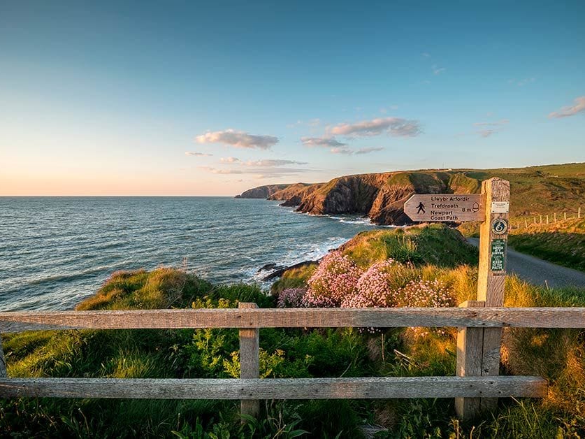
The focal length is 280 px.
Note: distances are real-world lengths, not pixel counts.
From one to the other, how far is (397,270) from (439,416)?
4.36 m

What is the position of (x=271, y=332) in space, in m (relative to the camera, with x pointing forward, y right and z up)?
(5.93, -0.44, -2.39)

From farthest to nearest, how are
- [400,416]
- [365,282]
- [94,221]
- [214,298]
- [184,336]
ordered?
[94,221] > [214,298] > [365,282] > [184,336] > [400,416]

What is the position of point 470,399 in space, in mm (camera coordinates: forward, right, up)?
(3208, 2024, -2056)

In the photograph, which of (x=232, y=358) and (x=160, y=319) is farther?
(x=232, y=358)

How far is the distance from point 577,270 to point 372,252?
12915 mm

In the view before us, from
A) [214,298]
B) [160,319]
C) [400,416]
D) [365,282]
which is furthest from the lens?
[214,298]

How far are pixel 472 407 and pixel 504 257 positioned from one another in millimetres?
1773

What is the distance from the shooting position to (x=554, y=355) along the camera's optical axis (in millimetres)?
3294

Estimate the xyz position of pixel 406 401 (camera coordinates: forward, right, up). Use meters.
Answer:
(3.56, 1.44, -2.31)

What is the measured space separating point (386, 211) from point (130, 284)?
2683 inches

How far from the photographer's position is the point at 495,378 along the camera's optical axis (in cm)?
308

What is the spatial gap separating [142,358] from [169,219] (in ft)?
248

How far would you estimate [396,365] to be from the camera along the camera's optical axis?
4.73m

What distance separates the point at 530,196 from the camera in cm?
5682

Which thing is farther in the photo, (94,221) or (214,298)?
(94,221)

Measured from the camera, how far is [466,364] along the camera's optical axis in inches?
127

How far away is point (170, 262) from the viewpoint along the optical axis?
2877 cm

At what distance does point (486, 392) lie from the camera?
3050 mm

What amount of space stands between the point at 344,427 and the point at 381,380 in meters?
0.69

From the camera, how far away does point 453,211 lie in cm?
345

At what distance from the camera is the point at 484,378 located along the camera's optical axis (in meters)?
3.05
